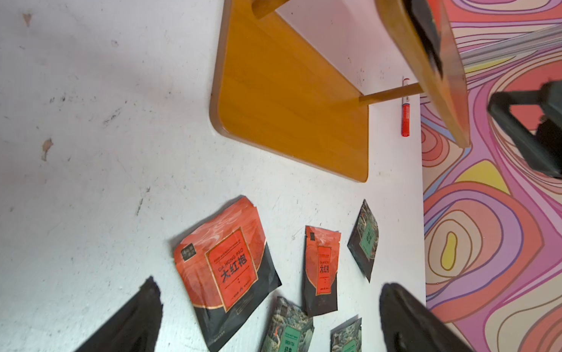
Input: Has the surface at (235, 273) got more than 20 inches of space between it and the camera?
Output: no
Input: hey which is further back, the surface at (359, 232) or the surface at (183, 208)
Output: the surface at (359, 232)
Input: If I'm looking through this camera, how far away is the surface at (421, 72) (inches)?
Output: 6.7 inches
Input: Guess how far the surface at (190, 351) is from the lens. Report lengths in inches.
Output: 7.4 inches
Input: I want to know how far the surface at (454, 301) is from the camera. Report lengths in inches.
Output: 27.6 inches
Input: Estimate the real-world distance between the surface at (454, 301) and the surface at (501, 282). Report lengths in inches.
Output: 4.5 inches
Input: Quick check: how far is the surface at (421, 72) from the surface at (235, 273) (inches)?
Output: 7.7 inches
